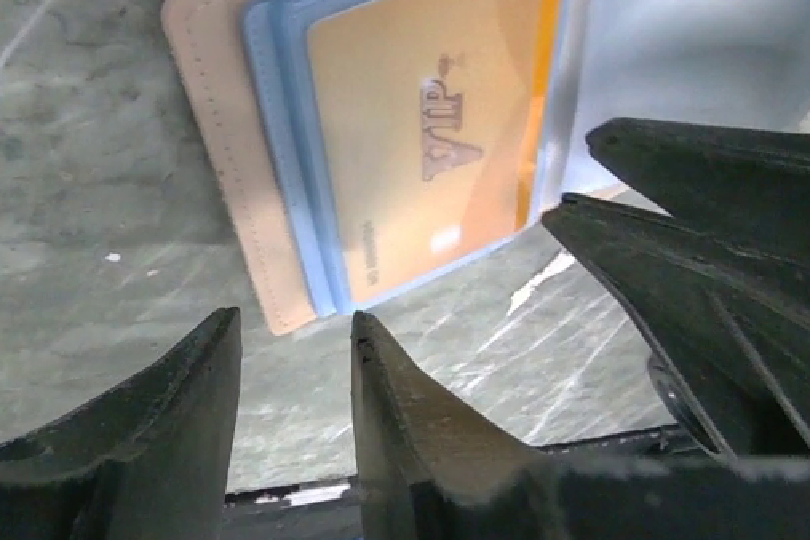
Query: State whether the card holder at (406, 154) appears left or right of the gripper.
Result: right
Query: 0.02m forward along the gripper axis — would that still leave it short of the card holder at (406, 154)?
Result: Yes.
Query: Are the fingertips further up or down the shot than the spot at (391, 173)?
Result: Down.
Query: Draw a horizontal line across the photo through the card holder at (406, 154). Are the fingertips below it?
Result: Yes.
